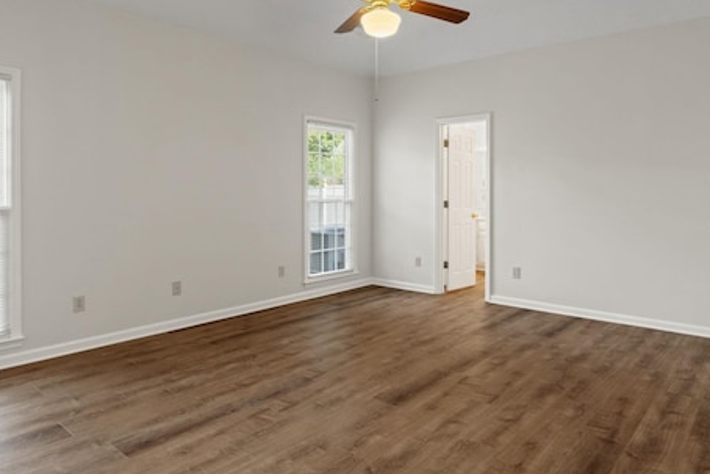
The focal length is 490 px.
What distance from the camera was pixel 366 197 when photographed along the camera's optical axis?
22.4 ft

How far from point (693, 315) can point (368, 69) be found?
4514mm

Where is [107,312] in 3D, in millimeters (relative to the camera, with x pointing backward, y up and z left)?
(-4191, -643, 2139)

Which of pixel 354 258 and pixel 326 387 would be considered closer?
pixel 326 387

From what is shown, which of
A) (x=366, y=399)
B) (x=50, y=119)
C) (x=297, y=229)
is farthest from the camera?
(x=297, y=229)

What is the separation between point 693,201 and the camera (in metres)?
4.55

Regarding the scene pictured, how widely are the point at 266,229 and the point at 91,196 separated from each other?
6.31 ft

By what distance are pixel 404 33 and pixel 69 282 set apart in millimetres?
4278

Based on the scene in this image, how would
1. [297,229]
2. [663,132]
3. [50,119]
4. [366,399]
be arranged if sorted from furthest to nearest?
[297,229] > [663,132] > [50,119] > [366,399]

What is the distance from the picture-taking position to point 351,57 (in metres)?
6.01

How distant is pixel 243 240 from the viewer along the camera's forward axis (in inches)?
208

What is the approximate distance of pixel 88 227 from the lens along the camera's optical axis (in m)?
4.03

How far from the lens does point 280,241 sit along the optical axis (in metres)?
5.68

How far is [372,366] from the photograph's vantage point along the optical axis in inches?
147

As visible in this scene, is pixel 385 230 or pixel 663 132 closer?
pixel 663 132

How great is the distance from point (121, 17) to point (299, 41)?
1.91 meters

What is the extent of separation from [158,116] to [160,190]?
677mm

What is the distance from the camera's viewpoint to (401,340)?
4.43m

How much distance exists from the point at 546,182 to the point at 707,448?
129 inches

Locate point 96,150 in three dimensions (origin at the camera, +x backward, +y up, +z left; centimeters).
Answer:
(-403, 73, 218)

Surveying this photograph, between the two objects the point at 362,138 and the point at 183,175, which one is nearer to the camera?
the point at 183,175

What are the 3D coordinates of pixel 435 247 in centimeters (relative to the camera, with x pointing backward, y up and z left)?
(-636, -13, -103)

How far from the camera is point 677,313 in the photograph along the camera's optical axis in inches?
186
